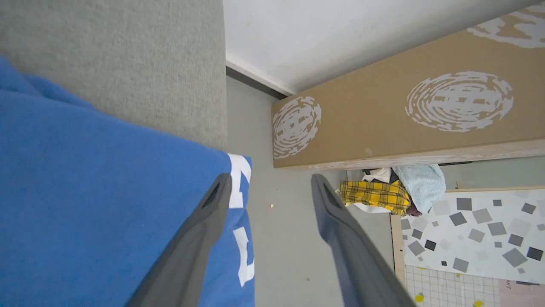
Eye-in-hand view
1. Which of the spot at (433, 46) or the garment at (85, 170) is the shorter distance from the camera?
garment at (85, 170)
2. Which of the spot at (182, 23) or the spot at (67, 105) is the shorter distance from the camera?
spot at (67, 105)
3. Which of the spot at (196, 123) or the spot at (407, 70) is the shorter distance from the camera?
spot at (196, 123)
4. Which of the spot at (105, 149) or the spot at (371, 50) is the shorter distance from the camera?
spot at (105, 149)
